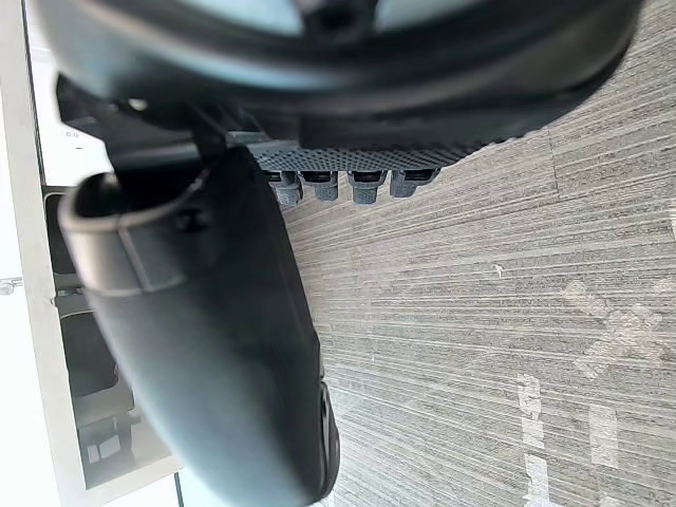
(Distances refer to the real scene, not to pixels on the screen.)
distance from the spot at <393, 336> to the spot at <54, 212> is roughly 0.963 metres
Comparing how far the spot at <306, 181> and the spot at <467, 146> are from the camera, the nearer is the spot at <467, 146>.
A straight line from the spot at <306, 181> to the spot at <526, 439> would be 0.798 metres long.
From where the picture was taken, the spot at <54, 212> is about 0.811 metres away.
